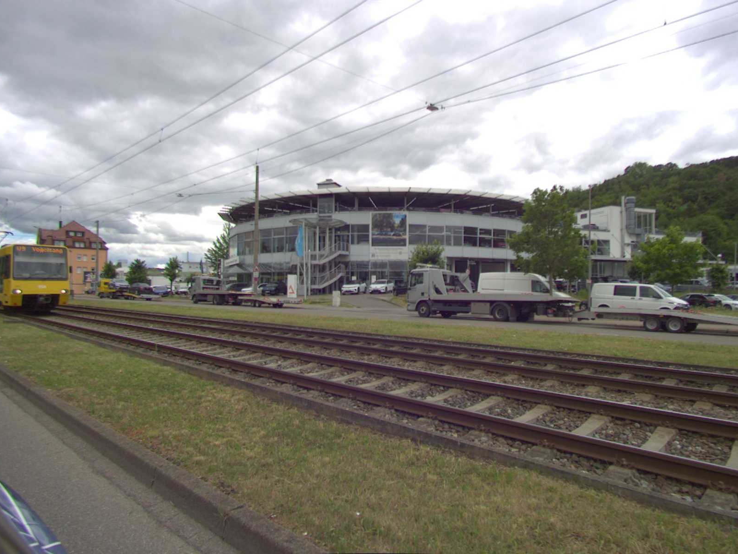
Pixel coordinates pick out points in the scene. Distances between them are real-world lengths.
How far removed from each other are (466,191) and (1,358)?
50417 millimetres

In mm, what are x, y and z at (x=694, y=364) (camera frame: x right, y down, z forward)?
(5612, 1456, 7798)

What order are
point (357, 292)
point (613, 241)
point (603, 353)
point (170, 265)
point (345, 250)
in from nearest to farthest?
point (603, 353) → point (357, 292) → point (345, 250) → point (170, 265) → point (613, 241)

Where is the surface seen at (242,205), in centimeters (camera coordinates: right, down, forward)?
(-1739, -959, 6408)

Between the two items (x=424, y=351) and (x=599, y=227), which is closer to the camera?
(x=424, y=351)

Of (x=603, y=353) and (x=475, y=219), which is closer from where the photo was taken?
(x=603, y=353)

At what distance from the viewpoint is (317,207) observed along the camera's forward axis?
2260 inches

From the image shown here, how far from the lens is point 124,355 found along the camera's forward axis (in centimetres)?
975

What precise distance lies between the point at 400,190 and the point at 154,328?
40.5 m

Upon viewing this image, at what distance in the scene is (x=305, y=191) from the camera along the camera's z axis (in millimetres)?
55245

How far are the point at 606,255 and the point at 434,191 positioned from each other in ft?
114

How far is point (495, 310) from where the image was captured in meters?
20.9

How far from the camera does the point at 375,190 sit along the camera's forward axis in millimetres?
54101

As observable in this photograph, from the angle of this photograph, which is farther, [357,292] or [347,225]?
[347,225]

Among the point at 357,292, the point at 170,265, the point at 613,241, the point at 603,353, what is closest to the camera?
the point at 603,353

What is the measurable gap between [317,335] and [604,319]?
1153 centimetres

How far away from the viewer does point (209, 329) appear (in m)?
15.7

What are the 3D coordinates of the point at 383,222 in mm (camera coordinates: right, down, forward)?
(1860, -6395, 55099)

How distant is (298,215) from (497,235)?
27.9 metres

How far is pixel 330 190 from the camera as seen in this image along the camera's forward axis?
54.4m

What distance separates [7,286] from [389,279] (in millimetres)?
37597

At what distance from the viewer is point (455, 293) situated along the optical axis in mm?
24103

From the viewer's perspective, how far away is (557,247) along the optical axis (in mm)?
24596
